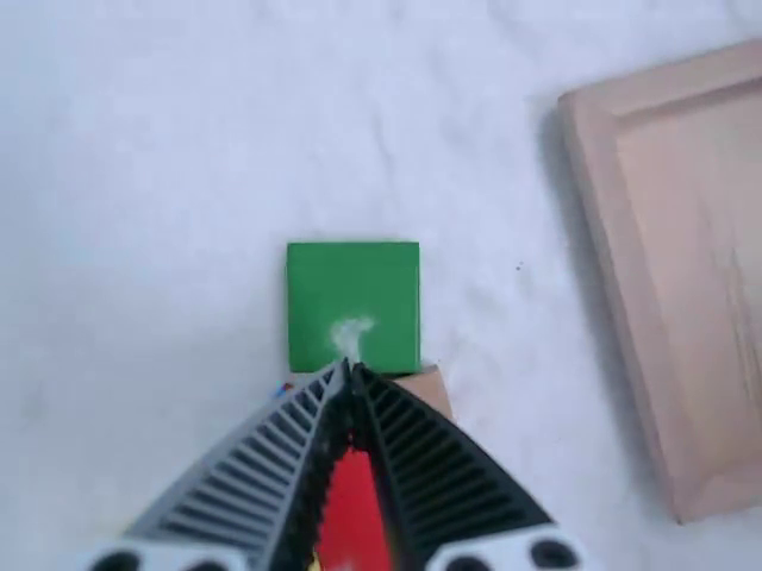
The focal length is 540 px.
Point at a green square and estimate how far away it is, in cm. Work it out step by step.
Position in the image: (342, 282)
Edge pixels: (288, 308), (418, 308)
Span in pixels = 418 - 288 = 130 px
Physical span ≈ 3.4 cm
Depth = focal length × physical span / span in pixels = 540 × 3.4 / 130 = 14.1 cm
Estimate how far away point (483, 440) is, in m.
0.151
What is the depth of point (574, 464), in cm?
15.1
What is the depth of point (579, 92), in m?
0.139
